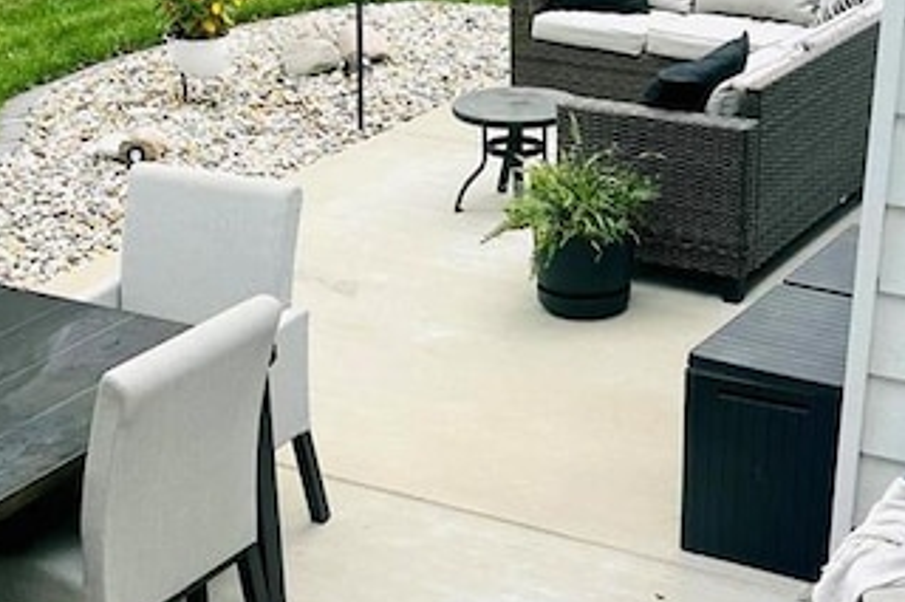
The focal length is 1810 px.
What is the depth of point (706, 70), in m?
6.590
